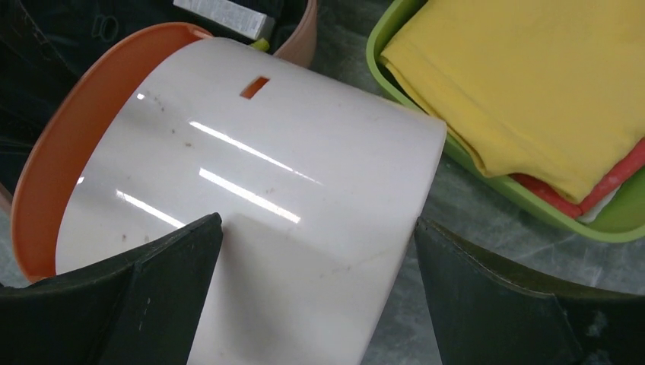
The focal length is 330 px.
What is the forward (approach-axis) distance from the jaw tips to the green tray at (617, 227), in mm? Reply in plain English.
Measured along the approach axis, the fingertips are short of the green tray at (617, 227) by 95 mm.

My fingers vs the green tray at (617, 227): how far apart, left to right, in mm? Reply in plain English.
I need to move sideways to line up with the green tray at (617, 227), and the move is 296 mm right.

